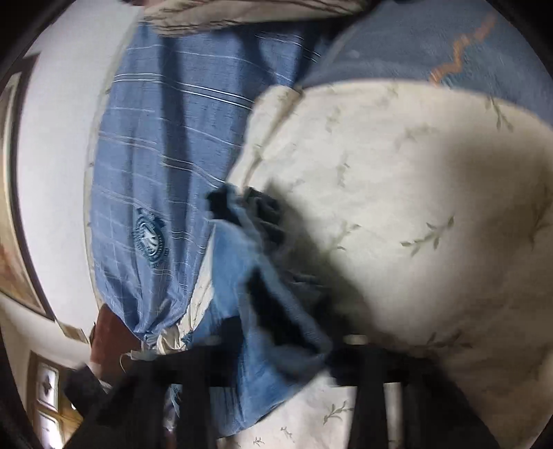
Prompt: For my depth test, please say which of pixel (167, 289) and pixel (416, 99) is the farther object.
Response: pixel (167, 289)

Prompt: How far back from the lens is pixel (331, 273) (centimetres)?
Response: 11.6 centimetres

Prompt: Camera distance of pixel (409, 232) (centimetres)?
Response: 8.1 centimetres

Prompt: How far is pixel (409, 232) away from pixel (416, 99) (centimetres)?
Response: 7.9 centimetres

